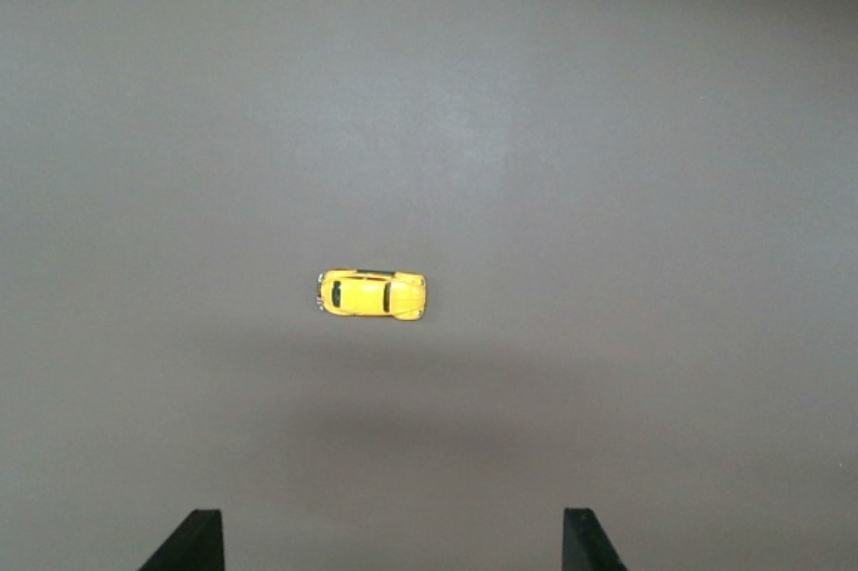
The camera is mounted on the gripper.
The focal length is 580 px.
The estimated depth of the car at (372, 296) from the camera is 22in.
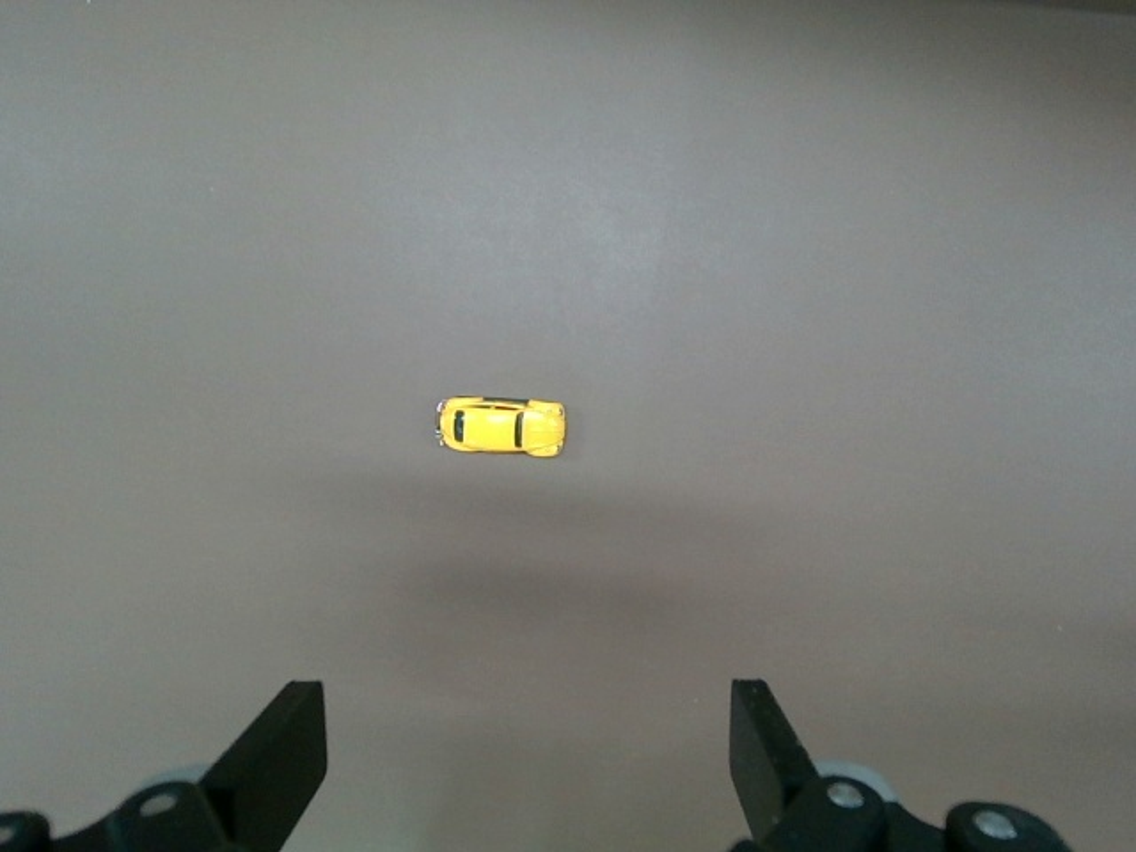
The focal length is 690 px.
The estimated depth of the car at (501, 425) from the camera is 22in.
